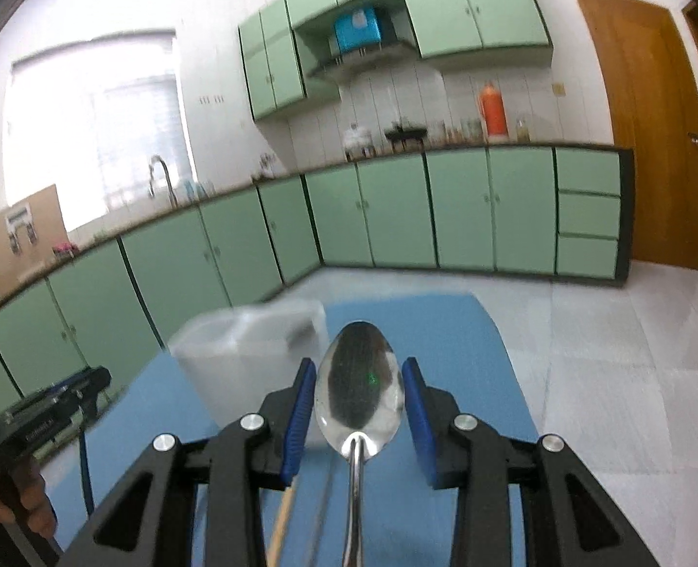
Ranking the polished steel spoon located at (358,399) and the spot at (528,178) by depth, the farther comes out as the spot at (528,178).
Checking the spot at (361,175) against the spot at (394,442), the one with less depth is the spot at (394,442).
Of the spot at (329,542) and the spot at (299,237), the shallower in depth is the spot at (329,542).
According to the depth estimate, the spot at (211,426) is 30 centimetres from the camera.
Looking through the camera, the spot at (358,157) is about 181 centimetres away.
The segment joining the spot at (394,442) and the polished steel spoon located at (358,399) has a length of 17 centimetres.
